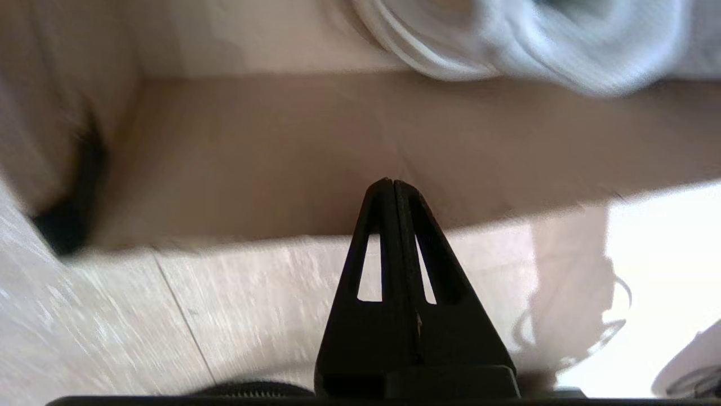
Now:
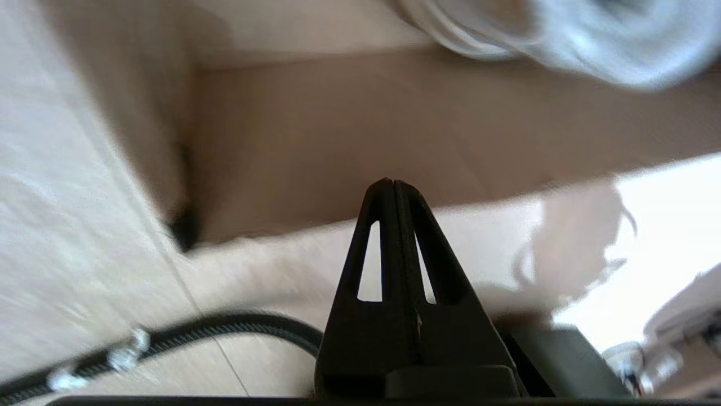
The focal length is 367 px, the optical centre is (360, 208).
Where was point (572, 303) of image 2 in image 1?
[576, 364]
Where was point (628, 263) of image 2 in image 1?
[627, 323]
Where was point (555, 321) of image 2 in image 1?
[559, 384]
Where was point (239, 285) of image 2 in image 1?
[254, 355]
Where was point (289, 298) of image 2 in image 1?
[300, 366]
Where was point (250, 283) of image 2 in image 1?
[265, 353]
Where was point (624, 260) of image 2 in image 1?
[623, 321]
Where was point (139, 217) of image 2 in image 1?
[171, 298]
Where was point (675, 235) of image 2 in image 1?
[669, 298]
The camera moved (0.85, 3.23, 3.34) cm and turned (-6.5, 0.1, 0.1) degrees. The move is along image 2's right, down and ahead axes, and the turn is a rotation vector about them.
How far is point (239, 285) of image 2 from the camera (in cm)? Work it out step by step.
In image 1: (254, 355)
Lens distortion: small
With the camera's turn undone = (254, 355) rotated by (6.5, -0.1, -0.1) degrees = (258, 309)
Shift in y = 309 - 285 = 24 px
Pixels from centre = 309 - 208 = 101 px
Depth = (focal length * move down - pixels from centre * move ahead) / shift = (367 * 3.23 - 101 * 3.34) / 24 = (1185.41 - 337.34) / 24 = 848.07 / 24 = 35.3 cm
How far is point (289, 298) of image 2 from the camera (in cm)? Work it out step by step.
In image 1: (300, 366)
Lens distortion: small
With the camera's turn undone = (300, 366) rotated by (6.5, -0.1, -0.1) degrees = (302, 319)
Shift in y = 319 - 298 = 21 px
Pixels from centre = 319 - 208 = 111 px
Depth = (focal length * move down - pixels from centre * move ahead) / shift = (367 * 3.23 - 111 * 3.34) / 21 = (1185.41 - 370.74) / 21 = 814.67 / 21 = 38.8 cm
